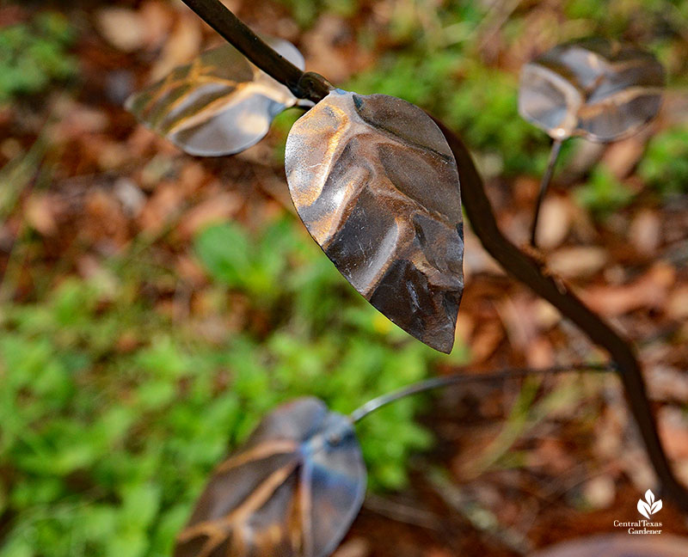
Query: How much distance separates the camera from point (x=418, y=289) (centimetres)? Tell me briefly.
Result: 27.9 cm, roughly.
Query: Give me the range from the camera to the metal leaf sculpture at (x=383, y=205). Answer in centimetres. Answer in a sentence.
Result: The metal leaf sculpture at (x=383, y=205) sits about 28.1 cm away.
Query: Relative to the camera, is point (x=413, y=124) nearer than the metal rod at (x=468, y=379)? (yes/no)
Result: Yes.
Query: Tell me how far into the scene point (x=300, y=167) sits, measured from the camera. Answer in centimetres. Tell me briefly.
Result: Maybe 28.0 cm.
